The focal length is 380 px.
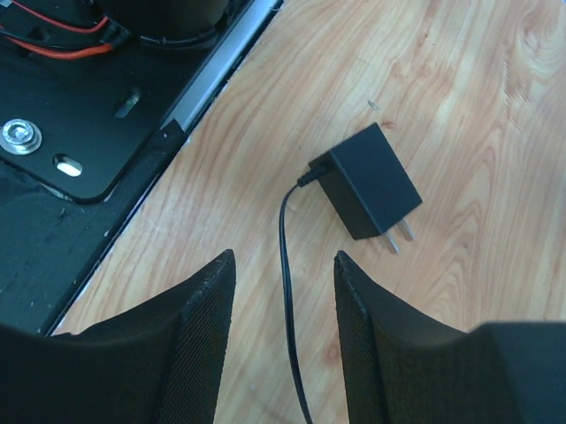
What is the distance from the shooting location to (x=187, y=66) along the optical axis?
17.6cm

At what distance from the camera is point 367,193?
185mm

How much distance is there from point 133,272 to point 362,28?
189 mm

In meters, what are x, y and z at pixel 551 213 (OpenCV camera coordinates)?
(0.194, 0.001, 0.264)

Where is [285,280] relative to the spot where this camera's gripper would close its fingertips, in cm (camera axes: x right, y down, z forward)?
(0.1, 1.5, 3.7)

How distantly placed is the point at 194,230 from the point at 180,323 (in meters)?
0.095

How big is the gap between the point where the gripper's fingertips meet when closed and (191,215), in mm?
52

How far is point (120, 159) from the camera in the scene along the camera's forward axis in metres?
0.160

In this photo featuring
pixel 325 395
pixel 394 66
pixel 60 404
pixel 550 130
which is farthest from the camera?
pixel 550 130

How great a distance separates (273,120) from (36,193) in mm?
110

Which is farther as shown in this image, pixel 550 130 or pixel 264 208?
pixel 550 130

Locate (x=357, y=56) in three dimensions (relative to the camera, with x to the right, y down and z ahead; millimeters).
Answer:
(45, -92, 224)

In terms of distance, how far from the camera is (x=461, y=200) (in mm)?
235

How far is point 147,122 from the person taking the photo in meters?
0.166

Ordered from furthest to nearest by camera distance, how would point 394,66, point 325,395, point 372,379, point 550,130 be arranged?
point 550,130
point 394,66
point 325,395
point 372,379

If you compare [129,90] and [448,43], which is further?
[448,43]

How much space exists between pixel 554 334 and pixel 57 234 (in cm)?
16.7

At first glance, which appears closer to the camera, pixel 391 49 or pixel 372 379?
pixel 372 379

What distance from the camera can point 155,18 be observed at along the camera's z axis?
0.149 meters

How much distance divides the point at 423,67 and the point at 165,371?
0.238 m

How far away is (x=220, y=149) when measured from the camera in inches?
7.29

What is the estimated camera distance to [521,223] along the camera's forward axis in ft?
0.826

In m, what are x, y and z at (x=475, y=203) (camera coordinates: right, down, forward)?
(0.124, -0.005, 0.239)

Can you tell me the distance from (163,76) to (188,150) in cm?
3.4

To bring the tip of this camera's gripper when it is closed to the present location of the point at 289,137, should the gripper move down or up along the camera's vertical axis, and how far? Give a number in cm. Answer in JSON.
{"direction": "up", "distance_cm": 5.8}

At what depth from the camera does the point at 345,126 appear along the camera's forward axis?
0.213 metres

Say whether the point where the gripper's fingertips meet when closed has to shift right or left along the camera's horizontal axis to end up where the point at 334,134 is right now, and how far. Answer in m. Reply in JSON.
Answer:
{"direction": "right", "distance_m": 0.028}
